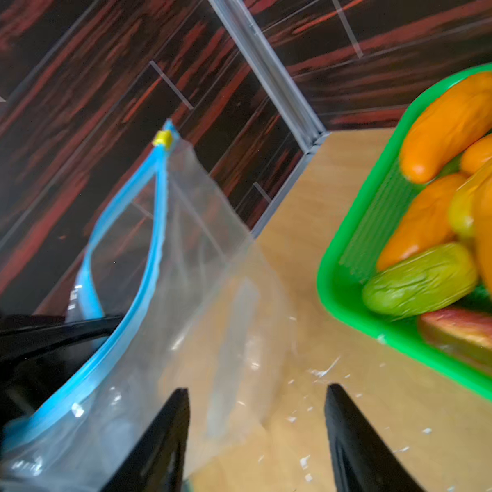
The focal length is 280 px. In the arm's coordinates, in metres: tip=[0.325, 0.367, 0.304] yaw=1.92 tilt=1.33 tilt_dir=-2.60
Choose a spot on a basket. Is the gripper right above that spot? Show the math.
Basket: pixel (330, 293)
Going straight down, the gripper lands: below the picture
Offset right in the picture ≈ -0.030 m
Offset up in the picture ≈ 0.175 m
Picture right, in the arm's axes = (cos(yaw), sin(yaw)) = (cos(1.92), sin(1.92)) = (-0.342, 0.940)
Picture up, in the arm's axes = (-sin(yaw), cos(yaw)) = (-0.940, -0.342)
Move = offset right × picture right + offset up × picture up = -0.030 × (-0.342, 0.940) + 0.175 × (-0.940, -0.342) = (-0.154, -0.088) m
Target = tip + move = (0.325, 0.367) + (-0.154, -0.088) = (0.171, 0.279) m
Distance to move = √((-0.154)² + (-0.088)²) = 0.177 m
Lined up (within 0.02 m)? 0.177 ≥ 0.02, so no
